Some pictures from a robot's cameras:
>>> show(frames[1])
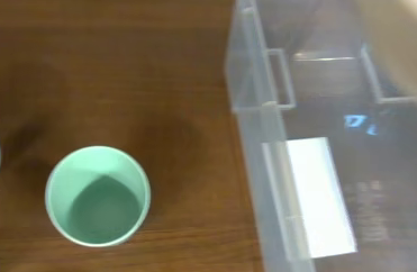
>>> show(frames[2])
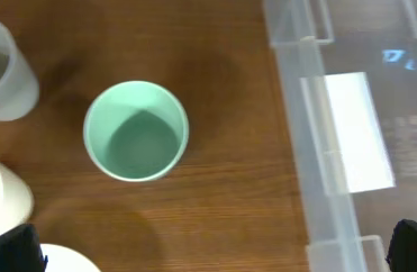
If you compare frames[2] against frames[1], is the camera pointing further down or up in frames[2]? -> down
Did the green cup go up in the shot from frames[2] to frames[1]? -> no
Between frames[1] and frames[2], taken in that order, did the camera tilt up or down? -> down
